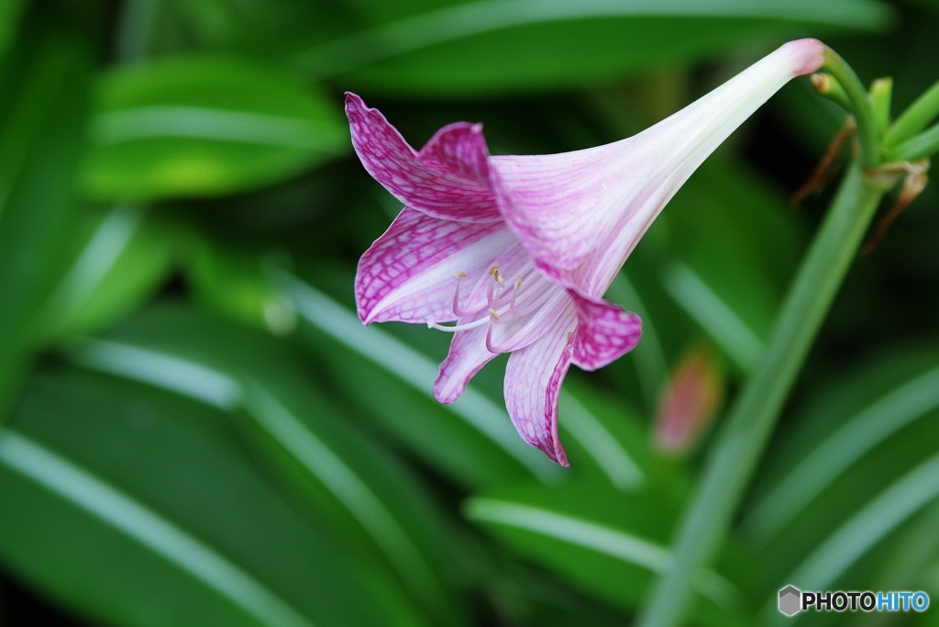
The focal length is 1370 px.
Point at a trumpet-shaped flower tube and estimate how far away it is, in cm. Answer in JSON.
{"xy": [534, 239], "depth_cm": 25.6}
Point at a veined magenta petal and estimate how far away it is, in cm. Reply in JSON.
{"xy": [541, 386], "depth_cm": 28.2}
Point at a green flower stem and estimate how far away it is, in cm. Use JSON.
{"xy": [856, 107], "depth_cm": 28.2}
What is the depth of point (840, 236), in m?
0.307
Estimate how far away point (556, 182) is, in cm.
27.0
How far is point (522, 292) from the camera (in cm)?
30.3
